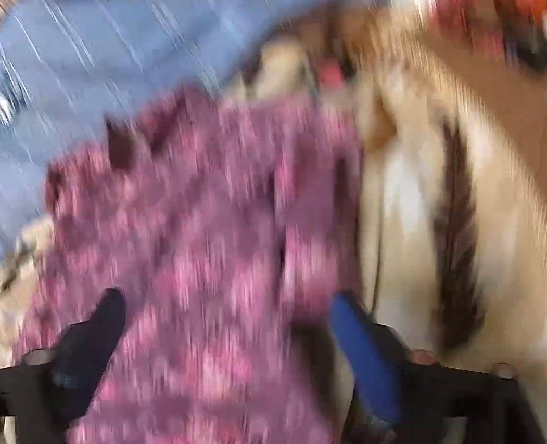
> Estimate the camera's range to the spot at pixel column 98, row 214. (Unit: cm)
The spot at pixel column 98, row 214 sits 46cm from the camera.
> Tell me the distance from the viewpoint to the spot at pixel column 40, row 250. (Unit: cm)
Measured from the camera, the spot at pixel column 40, row 250 is 52cm away.
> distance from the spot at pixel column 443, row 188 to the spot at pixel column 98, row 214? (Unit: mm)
Between the spot at pixel column 443, row 188 and the spot at pixel column 98, row 214, the distance is 479mm.
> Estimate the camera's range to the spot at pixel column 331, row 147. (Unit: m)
Looking through the camera, the spot at pixel column 331, row 147 is about 0.28m away.
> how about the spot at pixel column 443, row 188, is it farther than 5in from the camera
Yes.
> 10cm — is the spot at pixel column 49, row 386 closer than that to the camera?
Yes.
